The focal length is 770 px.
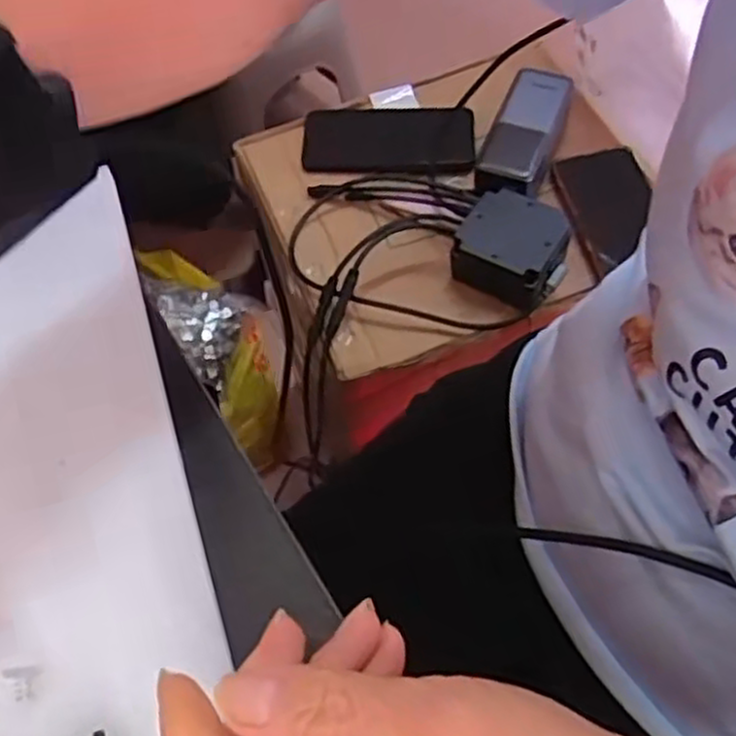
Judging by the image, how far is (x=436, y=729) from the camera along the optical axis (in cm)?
18.3

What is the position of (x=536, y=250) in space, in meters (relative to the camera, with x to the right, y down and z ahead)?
(0.136, -0.094, 0.620)

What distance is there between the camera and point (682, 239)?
27.6cm

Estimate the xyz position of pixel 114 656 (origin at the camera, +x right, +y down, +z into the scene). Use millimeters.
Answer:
(-85, 97, 257)

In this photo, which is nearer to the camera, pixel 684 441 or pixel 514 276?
pixel 684 441

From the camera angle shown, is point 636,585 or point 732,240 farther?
point 636,585

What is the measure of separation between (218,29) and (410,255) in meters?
0.45

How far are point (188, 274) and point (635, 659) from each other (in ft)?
2.87

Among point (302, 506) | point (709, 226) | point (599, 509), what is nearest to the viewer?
point (709, 226)

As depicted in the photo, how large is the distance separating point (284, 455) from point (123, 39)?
0.86 meters

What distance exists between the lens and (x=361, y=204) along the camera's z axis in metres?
0.71

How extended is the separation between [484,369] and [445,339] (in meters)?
0.10

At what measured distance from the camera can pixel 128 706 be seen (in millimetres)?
248

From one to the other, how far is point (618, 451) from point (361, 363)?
31.1cm

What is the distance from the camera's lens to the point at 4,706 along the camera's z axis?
0.25 m

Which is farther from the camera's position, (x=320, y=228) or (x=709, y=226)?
(x=320, y=228)

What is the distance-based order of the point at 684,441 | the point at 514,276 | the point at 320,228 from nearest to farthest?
the point at 684,441
the point at 514,276
the point at 320,228

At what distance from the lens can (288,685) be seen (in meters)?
0.20

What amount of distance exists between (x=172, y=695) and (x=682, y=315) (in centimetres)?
21.3

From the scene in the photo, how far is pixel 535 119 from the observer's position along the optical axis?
69.5 cm

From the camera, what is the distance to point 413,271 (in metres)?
0.68

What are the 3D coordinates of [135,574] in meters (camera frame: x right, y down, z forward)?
(-0.082, 0.073, 0.271)

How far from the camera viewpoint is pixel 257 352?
1095 mm
